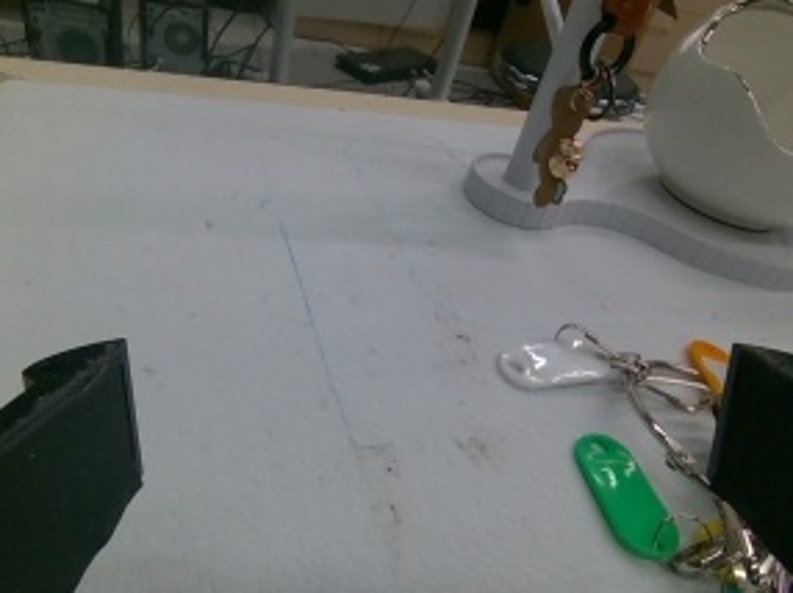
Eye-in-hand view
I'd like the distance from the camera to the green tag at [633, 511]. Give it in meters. approximately 0.20 meters
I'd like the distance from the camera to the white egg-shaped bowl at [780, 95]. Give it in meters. approximately 0.38 meters
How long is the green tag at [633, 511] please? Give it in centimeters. approximately 5 centimeters
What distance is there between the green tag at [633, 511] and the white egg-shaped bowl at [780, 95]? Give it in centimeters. approximately 32 centimeters
